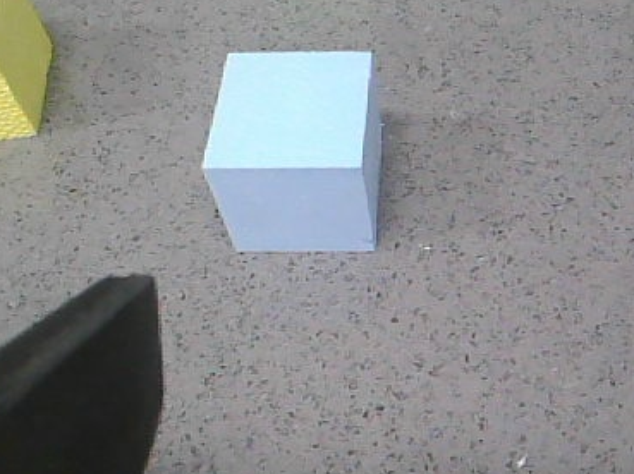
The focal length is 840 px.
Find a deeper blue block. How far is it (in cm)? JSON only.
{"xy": [294, 148], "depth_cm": 31.6}
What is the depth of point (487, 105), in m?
0.407
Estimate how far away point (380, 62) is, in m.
0.428
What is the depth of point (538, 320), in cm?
33.3
